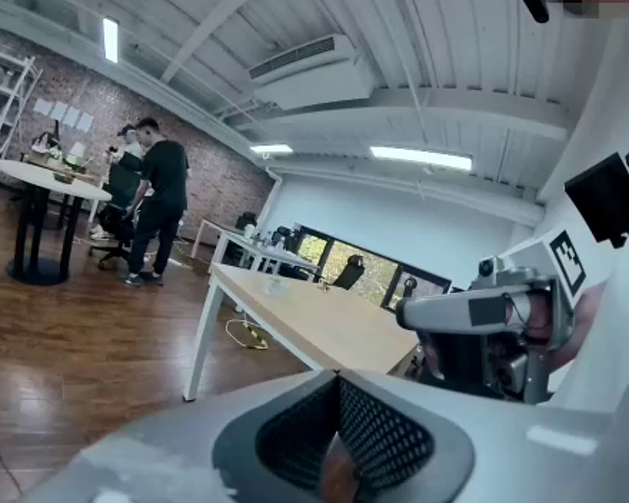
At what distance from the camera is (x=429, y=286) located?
119.58 inches

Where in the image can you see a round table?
(45, 182)

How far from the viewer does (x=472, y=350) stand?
0.165m

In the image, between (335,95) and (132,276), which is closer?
(132,276)

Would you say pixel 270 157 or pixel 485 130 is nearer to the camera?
pixel 485 130

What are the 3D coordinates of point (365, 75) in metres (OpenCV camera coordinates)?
(0.473, -1.744, 1.756)

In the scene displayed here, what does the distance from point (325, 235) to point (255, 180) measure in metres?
2.345

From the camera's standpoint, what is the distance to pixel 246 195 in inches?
202.67

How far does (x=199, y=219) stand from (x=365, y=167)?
3.614m

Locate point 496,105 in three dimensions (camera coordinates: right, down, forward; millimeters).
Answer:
(1508, -1261, 1267)

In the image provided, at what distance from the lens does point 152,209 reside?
5.573 feet

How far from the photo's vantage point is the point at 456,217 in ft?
9.577

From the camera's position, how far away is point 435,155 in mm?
1868

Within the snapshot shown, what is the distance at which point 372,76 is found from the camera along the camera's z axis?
1845 millimetres

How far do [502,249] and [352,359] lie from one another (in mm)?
3154

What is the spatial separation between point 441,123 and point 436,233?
1.646 meters

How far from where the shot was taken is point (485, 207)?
2193mm

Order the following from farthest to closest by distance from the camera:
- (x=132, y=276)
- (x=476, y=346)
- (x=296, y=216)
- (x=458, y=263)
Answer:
(x=296, y=216), (x=458, y=263), (x=132, y=276), (x=476, y=346)
